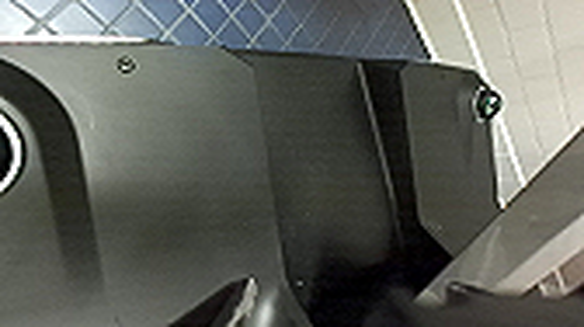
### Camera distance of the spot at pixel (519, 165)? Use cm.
approximately 104.4 centimetres

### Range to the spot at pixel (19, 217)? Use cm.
approximately 15.4 centimetres

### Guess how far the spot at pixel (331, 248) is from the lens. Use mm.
approximately 317 millimetres

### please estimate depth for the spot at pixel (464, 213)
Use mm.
approximately 421 millimetres

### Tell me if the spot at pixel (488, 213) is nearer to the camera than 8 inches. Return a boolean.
false

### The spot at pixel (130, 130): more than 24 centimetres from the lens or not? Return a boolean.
false

